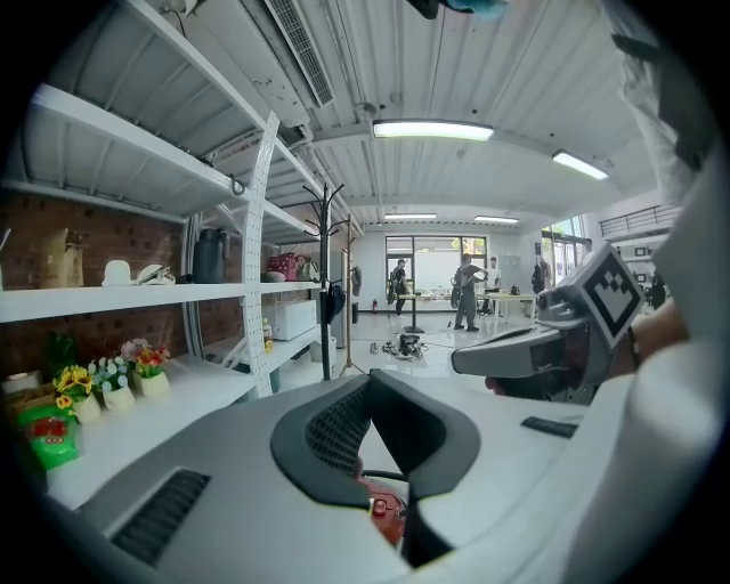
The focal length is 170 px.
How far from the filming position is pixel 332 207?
314.5cm

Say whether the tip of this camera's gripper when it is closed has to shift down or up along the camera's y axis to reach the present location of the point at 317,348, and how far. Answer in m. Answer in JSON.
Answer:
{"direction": "down", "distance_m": 0.567}

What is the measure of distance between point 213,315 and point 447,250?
18.559 feet

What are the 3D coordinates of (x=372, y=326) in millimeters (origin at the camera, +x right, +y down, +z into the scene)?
(118, 843, 3858)

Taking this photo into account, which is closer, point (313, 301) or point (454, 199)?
point (313, 301)

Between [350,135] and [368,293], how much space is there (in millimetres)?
4110

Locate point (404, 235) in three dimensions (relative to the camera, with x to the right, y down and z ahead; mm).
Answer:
(1160, -1708, 5160)

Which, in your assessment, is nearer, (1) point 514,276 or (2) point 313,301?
(2) point 313,301

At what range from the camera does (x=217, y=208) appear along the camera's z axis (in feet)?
2.14

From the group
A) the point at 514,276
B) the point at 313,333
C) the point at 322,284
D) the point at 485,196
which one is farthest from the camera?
the point at 514,276

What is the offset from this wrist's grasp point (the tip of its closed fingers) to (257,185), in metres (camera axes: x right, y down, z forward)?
(-0.530, -0.551, 0.548)

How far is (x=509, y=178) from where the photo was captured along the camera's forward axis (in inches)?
88.81

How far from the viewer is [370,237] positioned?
5.12 meters

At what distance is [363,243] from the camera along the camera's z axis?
201.55 inches

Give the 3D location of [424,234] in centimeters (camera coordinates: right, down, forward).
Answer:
(179.8, -174.0, 506.4)

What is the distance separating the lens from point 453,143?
1.75 m

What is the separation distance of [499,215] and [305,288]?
514.3 centimetres

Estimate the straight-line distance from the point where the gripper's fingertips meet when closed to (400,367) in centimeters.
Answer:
209.4

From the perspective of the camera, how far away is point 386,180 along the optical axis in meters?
2.86

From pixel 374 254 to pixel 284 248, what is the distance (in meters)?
3.60

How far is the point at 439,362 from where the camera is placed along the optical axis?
203.5 cm

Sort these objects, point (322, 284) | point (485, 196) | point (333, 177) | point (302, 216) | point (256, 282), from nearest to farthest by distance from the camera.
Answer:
point (256, 282) → point (322, 284) → point (302, 216) → point (333, 177) → point (485, 196)

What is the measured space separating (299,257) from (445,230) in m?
4.90

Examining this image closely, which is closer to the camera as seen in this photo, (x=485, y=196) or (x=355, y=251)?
(x=485, y=196)

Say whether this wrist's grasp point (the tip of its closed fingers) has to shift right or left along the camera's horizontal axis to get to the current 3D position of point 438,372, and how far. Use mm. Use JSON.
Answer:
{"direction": "right", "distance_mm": 816}

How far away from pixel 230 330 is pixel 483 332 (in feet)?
13.24

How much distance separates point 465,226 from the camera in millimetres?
4914
